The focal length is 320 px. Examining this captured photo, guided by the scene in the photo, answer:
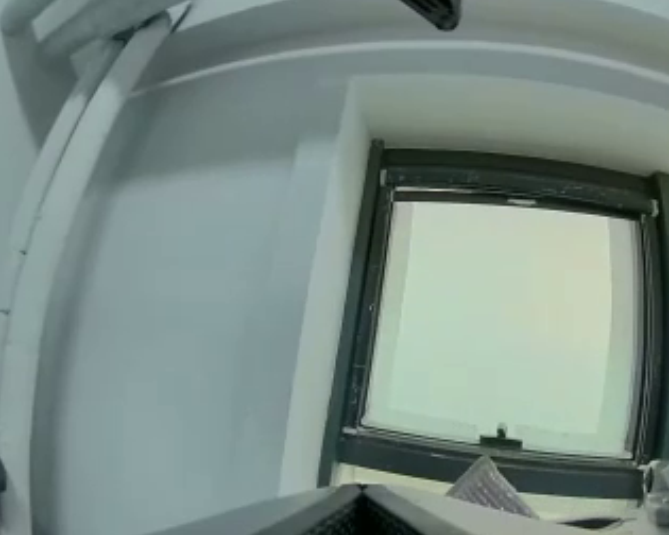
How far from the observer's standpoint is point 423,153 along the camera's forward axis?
997 millimetres

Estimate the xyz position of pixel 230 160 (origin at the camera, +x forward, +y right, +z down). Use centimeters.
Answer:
(82.4, -26.9, -28.3)

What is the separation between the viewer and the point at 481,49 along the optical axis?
0.721 metres

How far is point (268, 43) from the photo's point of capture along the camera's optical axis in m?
0.965

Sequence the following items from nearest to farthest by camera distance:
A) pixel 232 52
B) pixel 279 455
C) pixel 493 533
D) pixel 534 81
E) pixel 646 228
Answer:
pixel 493 533
pixel 279 455
pixel 534 81
pixel 646 228
pixel 232 52

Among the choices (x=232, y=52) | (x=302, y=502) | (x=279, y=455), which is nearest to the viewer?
(x=302, y=502)

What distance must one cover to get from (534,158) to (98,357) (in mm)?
1404

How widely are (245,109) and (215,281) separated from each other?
50.5cm

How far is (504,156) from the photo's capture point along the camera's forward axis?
3.020 ft

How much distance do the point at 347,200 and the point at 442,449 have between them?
0.689 metres

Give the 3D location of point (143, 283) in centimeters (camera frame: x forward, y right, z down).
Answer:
(78.7, -50.2, 2.7)

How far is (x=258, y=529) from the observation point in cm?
6.5

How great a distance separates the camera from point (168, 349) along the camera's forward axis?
27.34 inches

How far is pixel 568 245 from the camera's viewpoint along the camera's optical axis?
830mm

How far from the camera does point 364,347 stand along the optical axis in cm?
84.0

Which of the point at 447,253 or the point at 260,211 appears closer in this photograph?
the point at 260,211

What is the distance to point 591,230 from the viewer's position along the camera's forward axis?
32.34 inches

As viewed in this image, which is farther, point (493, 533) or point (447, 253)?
point (447, 253)

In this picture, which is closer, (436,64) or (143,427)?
(143,427)

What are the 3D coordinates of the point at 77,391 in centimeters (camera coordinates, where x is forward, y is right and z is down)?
(76.3, -76.8, 32.9)

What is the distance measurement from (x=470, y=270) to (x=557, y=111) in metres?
0.496

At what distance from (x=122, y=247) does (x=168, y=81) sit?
663mm

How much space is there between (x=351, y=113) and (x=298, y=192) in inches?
10.78
